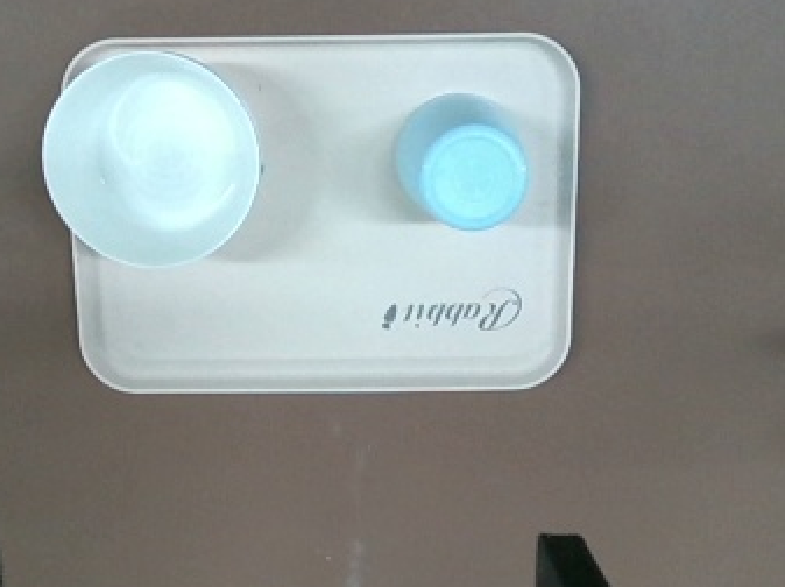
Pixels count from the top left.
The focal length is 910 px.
Operator: Needed: the hand-frame displacement taking the fingertips to the blue cup. Use millimeters. No need to be exact. Say it as you would aloud.
Robot: Right: seventy-five millimetres, up: sixty-four millimetres, forward: two hundred ninety-eight millimetres.
